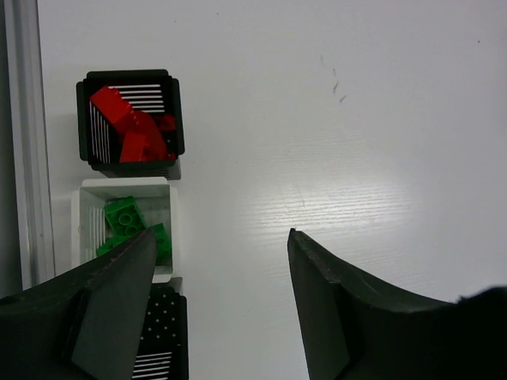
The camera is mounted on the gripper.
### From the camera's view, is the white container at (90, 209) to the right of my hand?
no

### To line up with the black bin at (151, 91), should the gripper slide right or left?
left

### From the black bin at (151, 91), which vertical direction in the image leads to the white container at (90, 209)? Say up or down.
down

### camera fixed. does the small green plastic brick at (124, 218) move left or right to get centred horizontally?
right

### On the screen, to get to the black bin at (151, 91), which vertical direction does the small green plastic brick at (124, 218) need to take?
up

